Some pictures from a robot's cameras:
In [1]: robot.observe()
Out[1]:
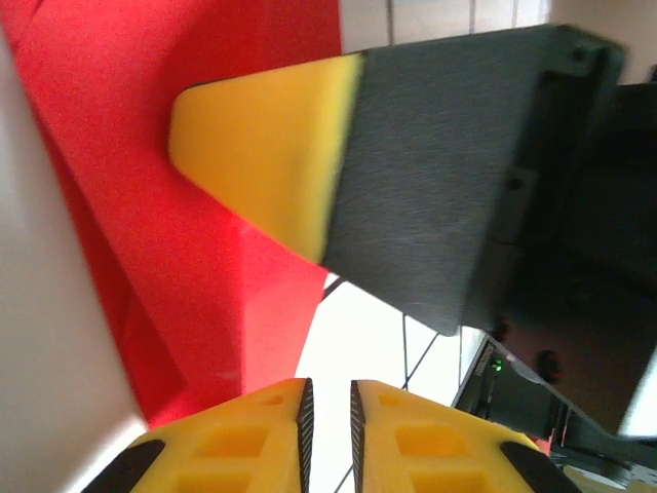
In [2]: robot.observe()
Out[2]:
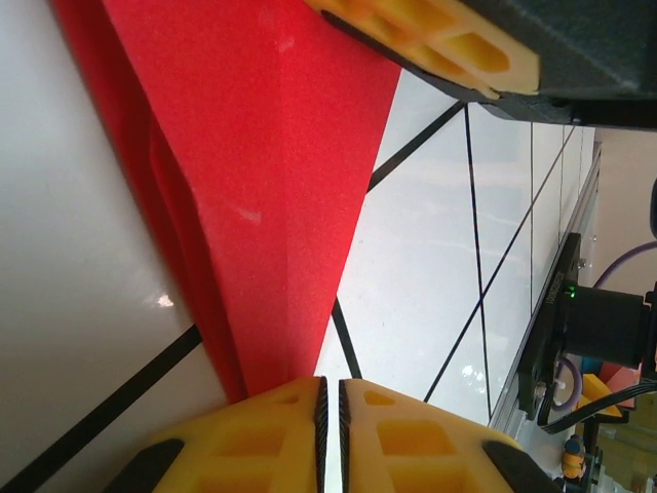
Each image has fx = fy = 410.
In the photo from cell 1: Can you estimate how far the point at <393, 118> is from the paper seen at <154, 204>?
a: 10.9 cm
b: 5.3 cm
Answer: b: 5.3 cm
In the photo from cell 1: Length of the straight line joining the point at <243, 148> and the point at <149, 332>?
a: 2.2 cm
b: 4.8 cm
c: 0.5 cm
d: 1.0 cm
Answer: b: 4.8 cm
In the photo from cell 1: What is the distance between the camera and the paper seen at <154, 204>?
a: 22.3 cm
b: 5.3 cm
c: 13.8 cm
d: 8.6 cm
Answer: d: 8.6 cm
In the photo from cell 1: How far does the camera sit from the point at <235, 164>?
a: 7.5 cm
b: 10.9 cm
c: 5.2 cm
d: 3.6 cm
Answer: a: 7.5 cm
